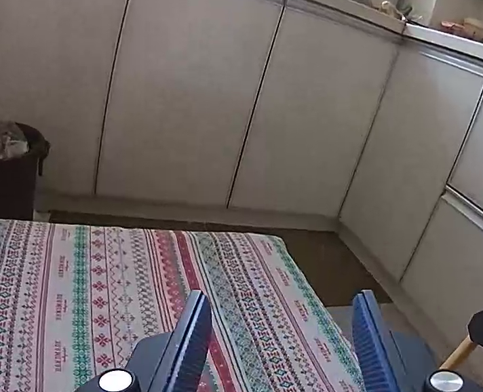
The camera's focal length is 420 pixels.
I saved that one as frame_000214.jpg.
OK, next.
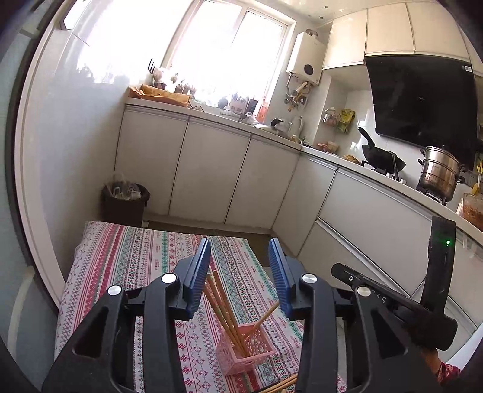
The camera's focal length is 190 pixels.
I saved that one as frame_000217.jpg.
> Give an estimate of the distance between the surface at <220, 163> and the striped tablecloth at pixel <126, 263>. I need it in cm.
~83.9 cm
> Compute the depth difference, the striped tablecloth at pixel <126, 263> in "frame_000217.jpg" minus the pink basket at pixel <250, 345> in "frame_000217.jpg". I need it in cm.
~13.9 cm
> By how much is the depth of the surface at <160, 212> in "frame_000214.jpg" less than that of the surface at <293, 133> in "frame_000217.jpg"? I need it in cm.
42.6 cm
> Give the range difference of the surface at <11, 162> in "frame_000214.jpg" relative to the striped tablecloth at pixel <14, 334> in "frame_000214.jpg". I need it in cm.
~40.0 cm
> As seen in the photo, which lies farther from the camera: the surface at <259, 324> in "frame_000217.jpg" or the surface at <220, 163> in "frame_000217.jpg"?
the surface at <220, 163> in "frame_000217.jpg"
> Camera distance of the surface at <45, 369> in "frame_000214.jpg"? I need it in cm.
~35.7 cm
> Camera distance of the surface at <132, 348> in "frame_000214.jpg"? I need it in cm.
~41.9 cm
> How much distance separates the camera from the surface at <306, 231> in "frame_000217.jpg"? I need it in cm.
~112.0 cm
